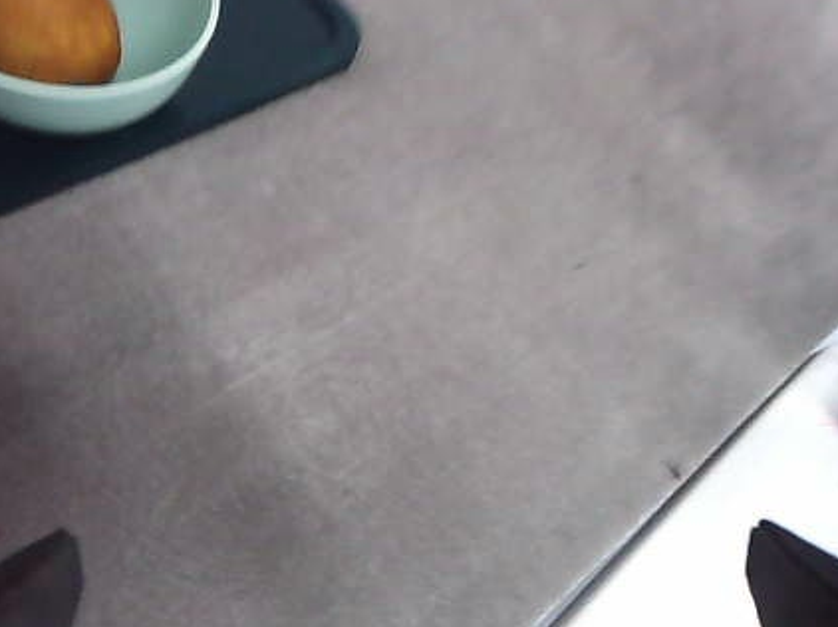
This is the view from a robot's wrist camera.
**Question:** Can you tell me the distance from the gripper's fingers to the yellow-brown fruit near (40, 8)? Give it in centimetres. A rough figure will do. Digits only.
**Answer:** 30

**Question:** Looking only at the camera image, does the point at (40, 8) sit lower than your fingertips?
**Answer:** no

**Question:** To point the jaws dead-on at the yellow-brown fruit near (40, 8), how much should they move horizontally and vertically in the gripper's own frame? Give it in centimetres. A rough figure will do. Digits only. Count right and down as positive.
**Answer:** [-14, -7]

